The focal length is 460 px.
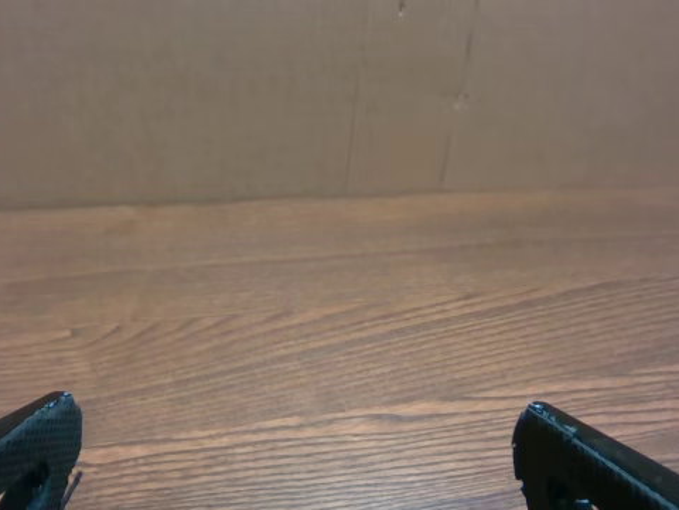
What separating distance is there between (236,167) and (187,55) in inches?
5.75

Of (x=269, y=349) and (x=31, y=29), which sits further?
(x=31, y=29)

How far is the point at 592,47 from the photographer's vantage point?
2.120 ft

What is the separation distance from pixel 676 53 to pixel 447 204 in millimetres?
391

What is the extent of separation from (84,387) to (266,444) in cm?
13.8

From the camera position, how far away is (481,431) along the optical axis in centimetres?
31.4

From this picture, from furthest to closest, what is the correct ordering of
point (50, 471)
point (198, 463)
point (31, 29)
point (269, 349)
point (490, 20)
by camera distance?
point (490, 20), point (31, 29), point (269, 349), point (198, 463), point (50, 471)

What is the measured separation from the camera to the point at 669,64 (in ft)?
2.275

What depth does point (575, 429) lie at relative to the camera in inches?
3.20

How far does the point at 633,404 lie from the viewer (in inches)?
13.76

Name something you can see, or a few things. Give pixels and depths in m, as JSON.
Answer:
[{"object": "cardboard wall", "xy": [270, 98], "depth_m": 0.562}]

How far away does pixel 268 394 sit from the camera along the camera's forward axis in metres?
0.322

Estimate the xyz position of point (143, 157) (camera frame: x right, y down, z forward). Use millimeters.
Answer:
(-246, -121, 556)

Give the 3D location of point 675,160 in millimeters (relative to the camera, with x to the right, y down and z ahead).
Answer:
(544, -153, 790)

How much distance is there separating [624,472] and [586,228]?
61.8cm

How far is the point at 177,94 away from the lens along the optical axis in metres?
0.530

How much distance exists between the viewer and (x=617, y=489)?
0.230 ft

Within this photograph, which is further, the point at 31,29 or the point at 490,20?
the point at 490,20
